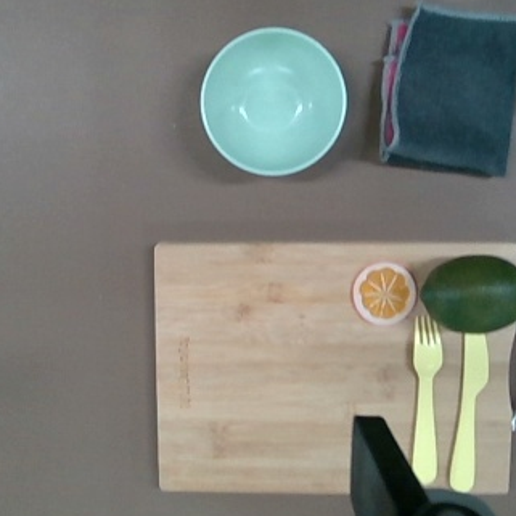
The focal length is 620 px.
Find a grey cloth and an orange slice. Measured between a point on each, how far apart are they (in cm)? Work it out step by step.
Grey cloth: at (449, 98), depth ≈ 53.6 cm
Orange slice: at (384, 291), depth ≈ 55.7 cm
Offset in the image plane ≈ 17.7 cm
Depth offset = 55.7 - 53.6 = 2.1 cm
Total distance = √(offset in the image plane² + depth offset²) = √(17.7² + 2.1²) = 17.8 cm
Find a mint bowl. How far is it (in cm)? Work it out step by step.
Pixel: (274, 97)
Opposite edges: (273, 28), (273, 176)
Size in pixels = 176 - 28 = 148 px
Real size ≈ 12.2 cm
Distance from the camera = focal length · real size / size in pixels = 620 · 12.2 / 148 = 51.1 cm
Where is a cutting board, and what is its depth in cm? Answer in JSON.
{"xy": [270, 362], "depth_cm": 57.3}
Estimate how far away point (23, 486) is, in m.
0.610
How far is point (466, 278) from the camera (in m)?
0.507
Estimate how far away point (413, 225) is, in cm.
56.7
